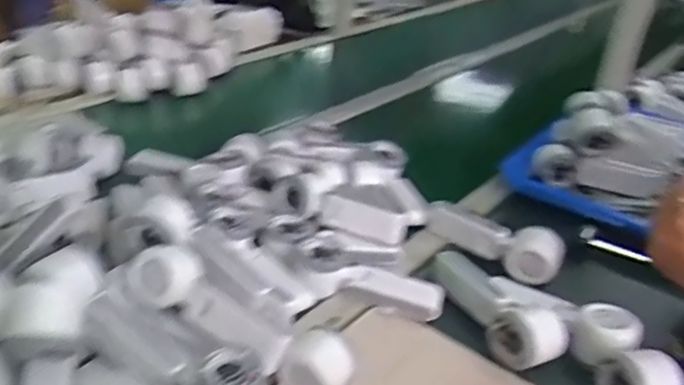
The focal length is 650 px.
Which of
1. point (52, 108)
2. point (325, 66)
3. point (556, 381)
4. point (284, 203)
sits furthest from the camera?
point (325, 66)

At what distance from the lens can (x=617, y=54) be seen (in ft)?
4.293

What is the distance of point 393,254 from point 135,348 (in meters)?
0.345

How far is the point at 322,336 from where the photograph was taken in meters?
0.597

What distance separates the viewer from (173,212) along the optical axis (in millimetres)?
677

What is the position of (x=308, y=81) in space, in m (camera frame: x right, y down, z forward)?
(-0.104, -0.338, 1.968)

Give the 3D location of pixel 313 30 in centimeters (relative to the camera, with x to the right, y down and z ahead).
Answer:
(-7.8, -43.2, 172.2)

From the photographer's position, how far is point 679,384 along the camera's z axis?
2.061 ft

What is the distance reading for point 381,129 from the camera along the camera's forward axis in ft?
6.926

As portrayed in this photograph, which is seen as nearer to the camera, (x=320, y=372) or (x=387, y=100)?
(x=320, y=372)

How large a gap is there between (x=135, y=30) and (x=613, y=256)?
0.911 metres

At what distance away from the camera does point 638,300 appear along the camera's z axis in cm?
86.8

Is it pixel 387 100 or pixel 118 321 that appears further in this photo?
pixel 387 100

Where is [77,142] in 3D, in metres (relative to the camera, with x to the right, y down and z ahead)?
(-0.371, -0.070, 0.878)

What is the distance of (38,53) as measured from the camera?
115.3cm

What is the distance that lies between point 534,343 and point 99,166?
0.603 meters

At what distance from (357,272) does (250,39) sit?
0.927 metres

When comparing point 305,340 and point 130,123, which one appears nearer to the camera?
point 305,340

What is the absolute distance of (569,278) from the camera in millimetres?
907

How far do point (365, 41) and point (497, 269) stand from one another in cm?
120.8

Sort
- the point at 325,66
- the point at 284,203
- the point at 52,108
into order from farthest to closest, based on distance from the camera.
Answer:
the point at 325,66, the point at 52,108, the point at 284,203

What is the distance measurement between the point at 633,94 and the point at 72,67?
1.131 metres

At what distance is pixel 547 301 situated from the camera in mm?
734
